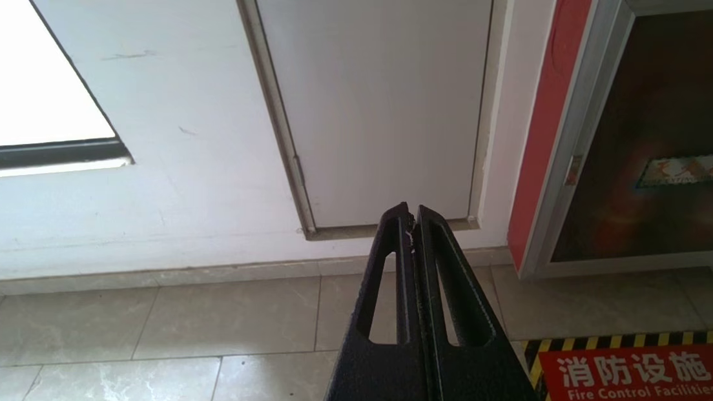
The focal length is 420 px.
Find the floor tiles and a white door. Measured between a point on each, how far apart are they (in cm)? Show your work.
Floor tiles: pixel (154, 367), depth ≈ 134.1 cm
White door: pixel (374, 110), depth ≈ 109.6 cm
Gap across the image ≈ 103.5 cm
Depth gap = 134.1 − 109.6 = 24.5 cm
Total distance = √(gap across the image² + depth gap²) = √(103.5² + 24.5²) = 106.4 cm
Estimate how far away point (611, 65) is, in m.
0.794
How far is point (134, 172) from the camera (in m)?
1.191
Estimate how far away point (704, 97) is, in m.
0.849
